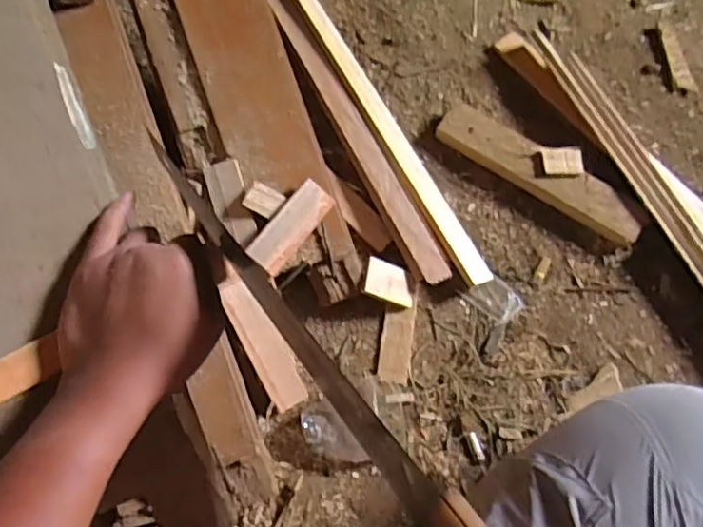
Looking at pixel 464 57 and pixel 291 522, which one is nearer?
pixel 291 522

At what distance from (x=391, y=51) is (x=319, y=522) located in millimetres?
553

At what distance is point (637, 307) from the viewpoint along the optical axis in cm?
64.2

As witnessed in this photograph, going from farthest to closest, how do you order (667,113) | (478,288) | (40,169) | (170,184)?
(667,113), (478,288), (170,184), (40,169)

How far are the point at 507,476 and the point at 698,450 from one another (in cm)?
13.7

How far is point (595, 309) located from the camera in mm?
641

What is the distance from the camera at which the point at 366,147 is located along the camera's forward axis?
66.0 centimetres

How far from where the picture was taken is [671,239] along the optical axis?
64.1 centimetres

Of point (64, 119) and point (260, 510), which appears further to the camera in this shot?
point (260, 510)

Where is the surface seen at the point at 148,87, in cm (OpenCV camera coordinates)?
(-20.6, -17.8, 59.4)

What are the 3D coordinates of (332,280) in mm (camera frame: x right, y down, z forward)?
(-20, 17, 600)

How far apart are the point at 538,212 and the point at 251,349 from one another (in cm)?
36.2

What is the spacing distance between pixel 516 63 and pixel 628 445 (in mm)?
491

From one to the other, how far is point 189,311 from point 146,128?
229 mm

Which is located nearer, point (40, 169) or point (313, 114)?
point (40, 169)

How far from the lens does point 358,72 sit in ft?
2.286

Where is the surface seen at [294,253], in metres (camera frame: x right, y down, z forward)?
(-0.056, -0.010, 0.578)

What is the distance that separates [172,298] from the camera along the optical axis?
0.396 m

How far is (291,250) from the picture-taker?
57.2cm

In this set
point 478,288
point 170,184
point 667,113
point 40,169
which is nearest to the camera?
point 40,169

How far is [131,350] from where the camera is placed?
1.245 ft

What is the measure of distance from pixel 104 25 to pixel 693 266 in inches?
25.30

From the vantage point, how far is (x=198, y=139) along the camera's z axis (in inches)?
23.14
